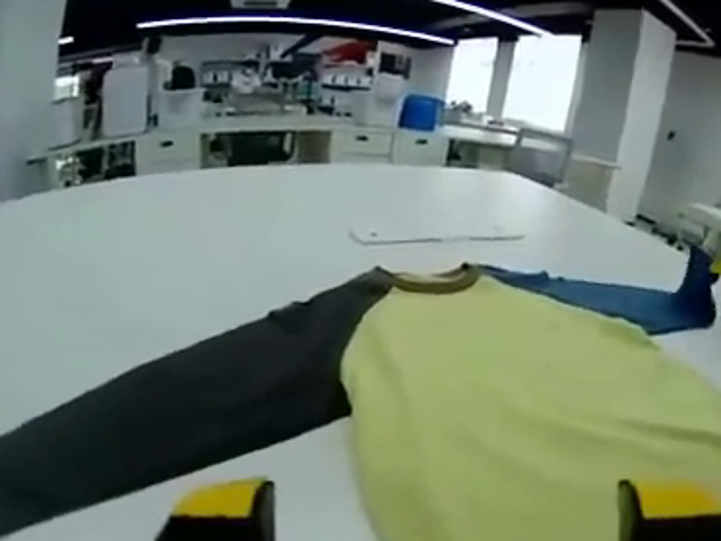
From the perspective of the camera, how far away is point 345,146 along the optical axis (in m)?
2.467

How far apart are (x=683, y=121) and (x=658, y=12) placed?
1537 mm

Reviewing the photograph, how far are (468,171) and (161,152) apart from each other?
175.4 centimetres

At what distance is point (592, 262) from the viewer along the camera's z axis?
23.16 inches

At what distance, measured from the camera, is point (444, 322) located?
0.377 metres

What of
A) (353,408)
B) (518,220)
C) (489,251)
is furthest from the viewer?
(518,220)

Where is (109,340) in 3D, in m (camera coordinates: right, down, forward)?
(-0.243, 0.057, 0.333)

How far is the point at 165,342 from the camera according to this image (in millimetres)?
339

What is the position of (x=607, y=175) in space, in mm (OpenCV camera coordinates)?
(2424, -1032, 3511)

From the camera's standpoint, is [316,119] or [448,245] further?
[316,119]

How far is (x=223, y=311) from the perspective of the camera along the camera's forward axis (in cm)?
39.3

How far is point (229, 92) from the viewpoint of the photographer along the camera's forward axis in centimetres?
536.4

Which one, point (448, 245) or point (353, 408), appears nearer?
point (353, 408)

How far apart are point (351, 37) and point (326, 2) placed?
878 mm

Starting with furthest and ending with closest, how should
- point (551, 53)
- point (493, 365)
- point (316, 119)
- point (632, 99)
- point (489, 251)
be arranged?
point (551, 53) > point (632, 99) > point (316, 119) > point (489, 251) > point (493, 365)

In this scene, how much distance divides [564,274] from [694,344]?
0.212 metres

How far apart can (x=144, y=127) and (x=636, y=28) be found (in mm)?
4704

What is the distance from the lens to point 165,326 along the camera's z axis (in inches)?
14.17

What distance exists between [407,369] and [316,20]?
6.909 meters

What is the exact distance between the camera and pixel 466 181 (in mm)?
1056

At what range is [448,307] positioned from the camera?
0.406m

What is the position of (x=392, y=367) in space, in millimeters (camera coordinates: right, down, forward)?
(24, 74, 310)

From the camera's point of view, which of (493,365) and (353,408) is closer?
(353,408)
